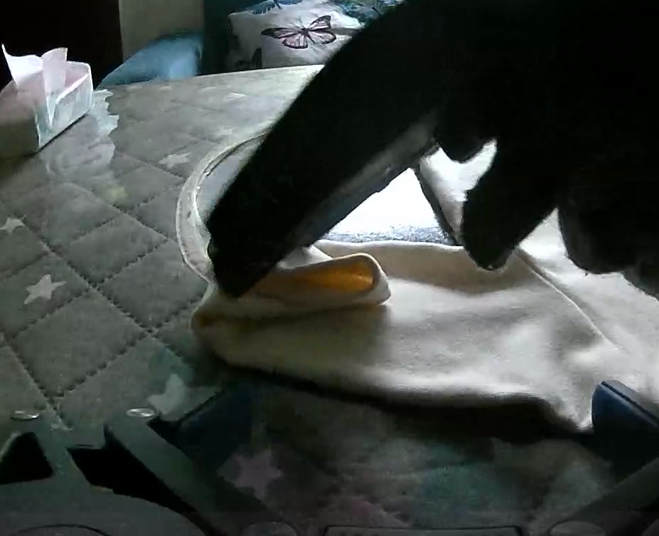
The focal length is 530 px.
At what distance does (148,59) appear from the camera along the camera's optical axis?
4.503ft

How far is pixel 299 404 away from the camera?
0.610ft

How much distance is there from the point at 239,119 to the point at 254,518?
0.43m

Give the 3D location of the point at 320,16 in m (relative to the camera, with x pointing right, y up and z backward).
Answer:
(-0.051, 0.802, -1.566)

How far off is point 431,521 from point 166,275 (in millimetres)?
175

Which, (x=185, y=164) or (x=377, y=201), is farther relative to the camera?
(x=185, y=164)

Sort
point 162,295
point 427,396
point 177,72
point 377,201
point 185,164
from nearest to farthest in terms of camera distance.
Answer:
1. point 427,396
2. point 162,295
3. point 377,201
4. point 185,164
5. point 177,72

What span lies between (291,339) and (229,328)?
0.084 feet

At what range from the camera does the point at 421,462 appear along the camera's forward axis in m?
0.16

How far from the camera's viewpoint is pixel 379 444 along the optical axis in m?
0.17

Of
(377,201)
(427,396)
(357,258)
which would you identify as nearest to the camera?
(427,396)

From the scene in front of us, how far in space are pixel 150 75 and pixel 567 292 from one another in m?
1.28

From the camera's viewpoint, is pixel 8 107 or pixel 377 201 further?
pixel 8 107

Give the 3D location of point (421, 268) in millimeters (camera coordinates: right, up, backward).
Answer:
(42, 0, -241)

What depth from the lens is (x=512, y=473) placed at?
0.504 ft

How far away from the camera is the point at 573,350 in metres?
0.19

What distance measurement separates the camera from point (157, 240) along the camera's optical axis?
0.29 m

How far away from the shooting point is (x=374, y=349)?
0.20m

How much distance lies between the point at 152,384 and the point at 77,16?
228.4 centimetres

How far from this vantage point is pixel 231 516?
0.07m

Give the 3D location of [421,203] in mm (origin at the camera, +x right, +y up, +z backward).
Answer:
(55, 39, -316)

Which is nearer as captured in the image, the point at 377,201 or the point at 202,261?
the point at 202,261
